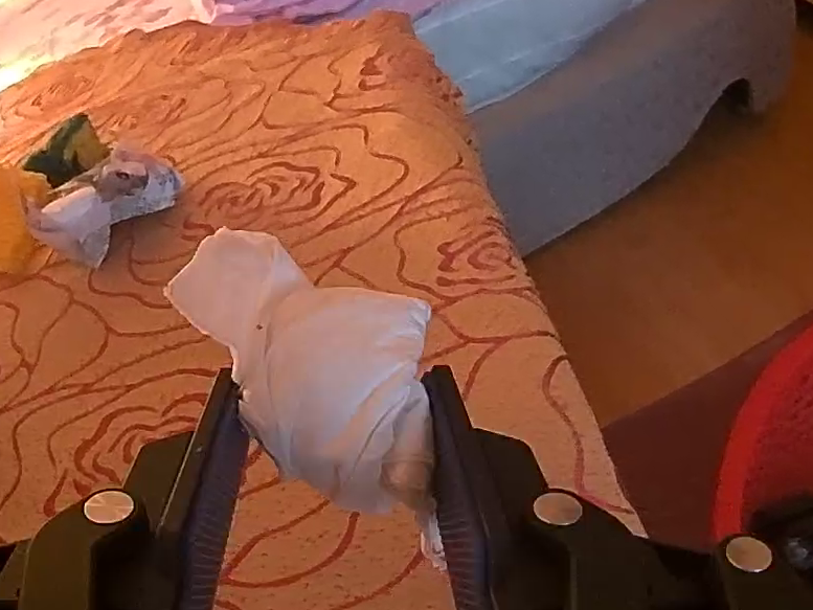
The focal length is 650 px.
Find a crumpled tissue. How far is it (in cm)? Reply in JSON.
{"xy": [331, 392], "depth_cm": 10.5}
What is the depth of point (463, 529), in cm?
8.0
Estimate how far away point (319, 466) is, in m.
0.10
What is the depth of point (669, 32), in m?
0.90
